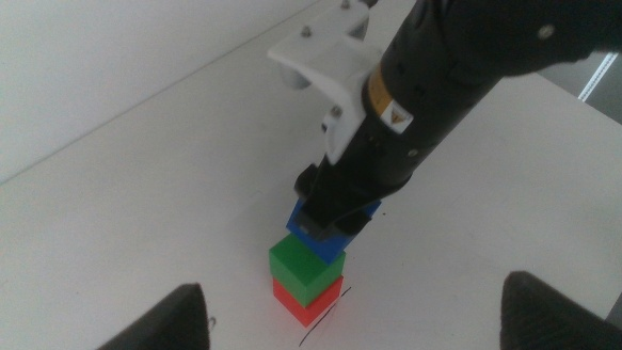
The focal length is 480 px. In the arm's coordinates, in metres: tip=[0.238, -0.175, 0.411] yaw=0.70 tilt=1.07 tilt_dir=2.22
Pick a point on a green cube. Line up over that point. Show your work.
Green cube: pixel (300, 270)
Where the gripper would land: below the picture
Offset right in the picture ≈ -0.025 m
Offset up in the picture ≈ 0.160 m
Picture right, in the arm's axes = (cos(yaw), sin(yaw)) = (cos(0.70), sin(0.70)) = (0.765, 0.644)
Picture up, in the arm's axes = (-sin(yaw), cos(yaw)) = (-0.644, 0.765)
Move = offset right * picture right + offset up * picture up = -0.025 * (0.765, 0.644) + 0.160 * (-0.644, 0.765) = (-0.122, 0.106) m
Goal = tip + move = (0.238, -0.175) + (-0.122, 0.106) = (0.116, -0.069) m
Distance to move = sqrt((-0.122)^2 + 0.106^2) = 0.162 m
Already lined up (within 0.02 m)? 0.162 >= 0.02, so no
